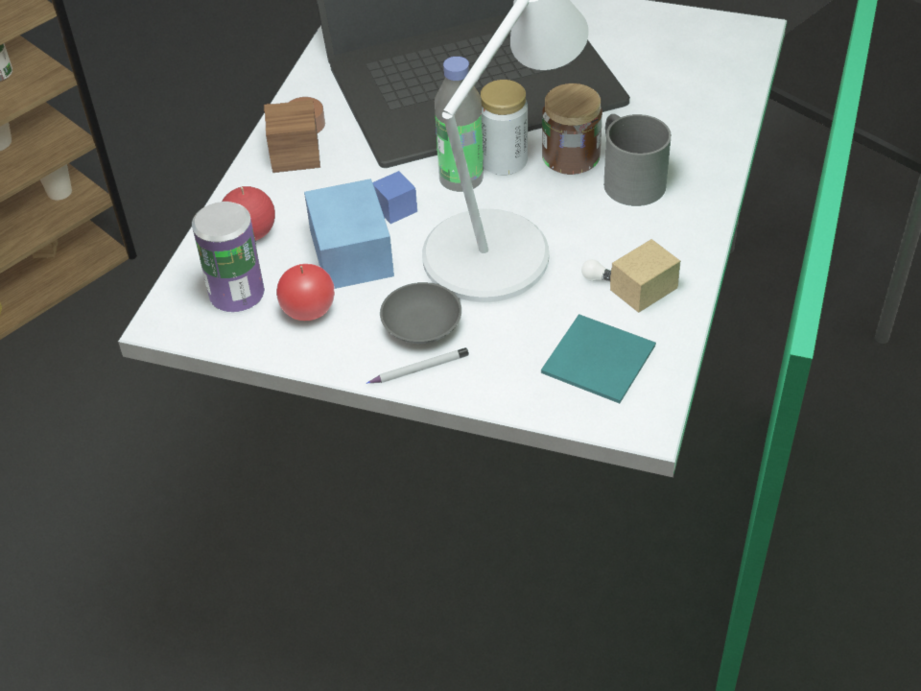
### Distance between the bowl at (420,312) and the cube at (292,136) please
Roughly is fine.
about 0.3 meters

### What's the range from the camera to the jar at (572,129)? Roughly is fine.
about 1.7 meters

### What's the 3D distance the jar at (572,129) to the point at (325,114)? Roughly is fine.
about 0.4 meters

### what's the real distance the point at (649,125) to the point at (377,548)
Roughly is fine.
about 1.0 meters

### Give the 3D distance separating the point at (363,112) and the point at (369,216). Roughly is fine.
about 0.3 meters

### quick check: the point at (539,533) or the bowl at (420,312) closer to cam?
the bowl at (420,312)

